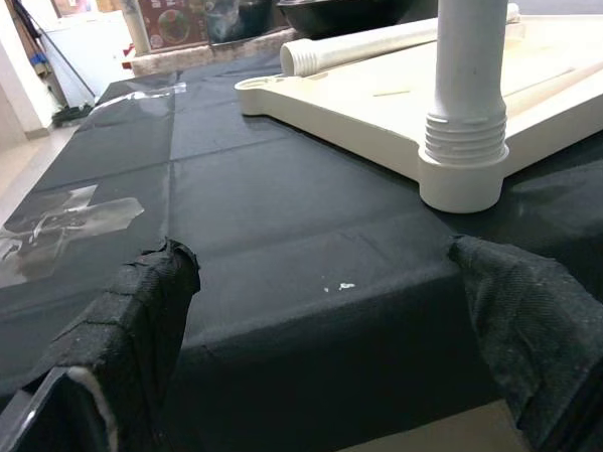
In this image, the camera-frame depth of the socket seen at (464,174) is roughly 9.2 inches.
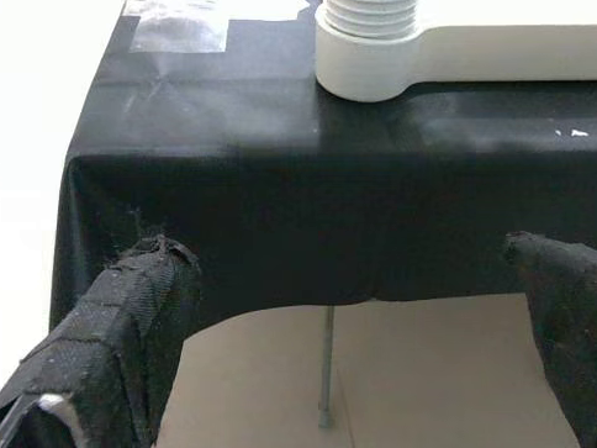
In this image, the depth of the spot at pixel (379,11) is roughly 8.6 inches.
